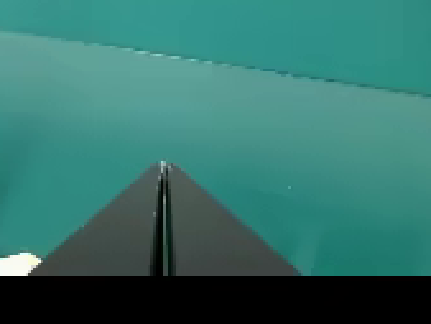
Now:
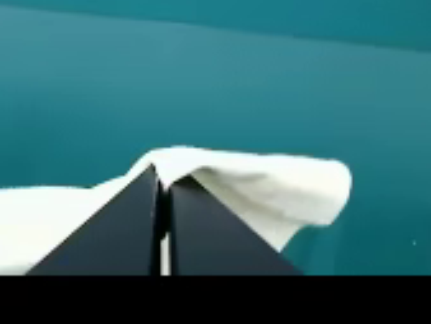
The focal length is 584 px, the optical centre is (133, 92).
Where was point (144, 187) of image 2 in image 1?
on the gripper
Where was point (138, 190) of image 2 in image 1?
on the gripper
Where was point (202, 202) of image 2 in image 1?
on the gripper
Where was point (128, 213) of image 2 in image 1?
on the gripper
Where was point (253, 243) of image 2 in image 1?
on the gripper
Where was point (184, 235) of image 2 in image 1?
on the gripper
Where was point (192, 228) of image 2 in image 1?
on the gripper
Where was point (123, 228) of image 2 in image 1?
on the gripper
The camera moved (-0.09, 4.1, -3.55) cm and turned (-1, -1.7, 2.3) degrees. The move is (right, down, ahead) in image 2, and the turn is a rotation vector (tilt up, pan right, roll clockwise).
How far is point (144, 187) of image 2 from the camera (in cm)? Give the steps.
Match in image 1: it moves with the camera, so can't triangulate
Depth ≈ 14.7 cm
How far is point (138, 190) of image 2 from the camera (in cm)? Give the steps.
Match in image 1: it moves with the camera, so can't triangulate
Depth ≈ 14.6 cm
